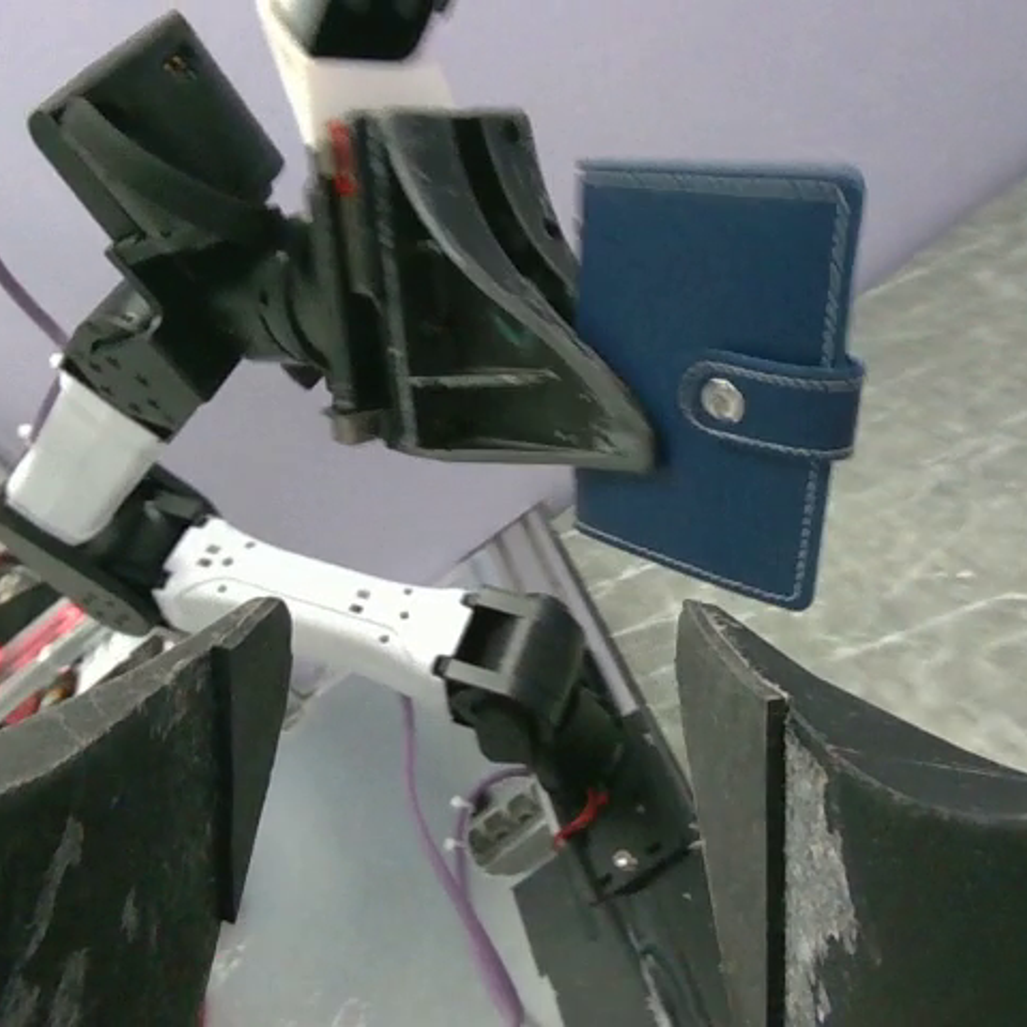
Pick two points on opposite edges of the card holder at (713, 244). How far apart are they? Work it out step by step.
True size ≈ 10.3 cm
Opposite edges: (716, 584), (722, 167)
Apparent size = √((722 - 716)² + (584 - 167)²) = 417 px
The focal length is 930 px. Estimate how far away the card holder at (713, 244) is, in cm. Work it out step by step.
Depth = focal length × true size / apparent size = 930 × 10.3 / 417 = 23.0 cm
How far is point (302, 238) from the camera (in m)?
0.312
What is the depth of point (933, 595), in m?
0.566
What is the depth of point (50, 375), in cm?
70.1
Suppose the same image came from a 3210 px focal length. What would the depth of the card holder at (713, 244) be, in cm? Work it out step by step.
Depth = focal length × true size / apparent size = 3210 × 10.3 / 417 = 79.3 cm
